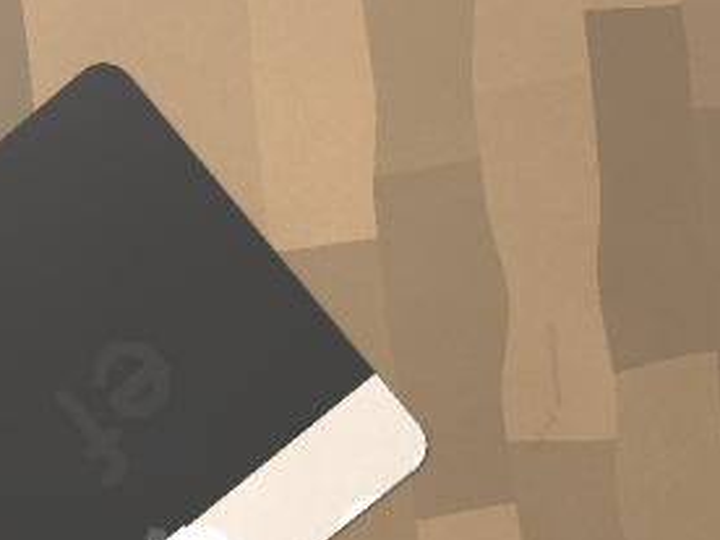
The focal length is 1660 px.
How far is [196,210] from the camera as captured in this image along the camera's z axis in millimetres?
174

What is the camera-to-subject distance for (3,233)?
0.17m

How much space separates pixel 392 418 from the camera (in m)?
0.18

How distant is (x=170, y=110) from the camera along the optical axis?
0.572ft
